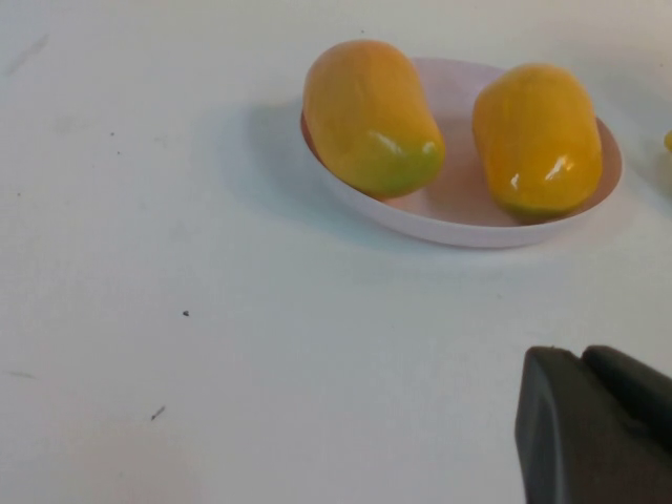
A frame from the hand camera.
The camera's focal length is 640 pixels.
### Would a 10 cm slot accommodate the fruit at [376, 137] widthwise? Format: JSON
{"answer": true}

### What's the straight distance from the fruit at [376, 137] over to the pink plate at [454, 210]? Use cm. Format: JSON
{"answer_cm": 6.9}

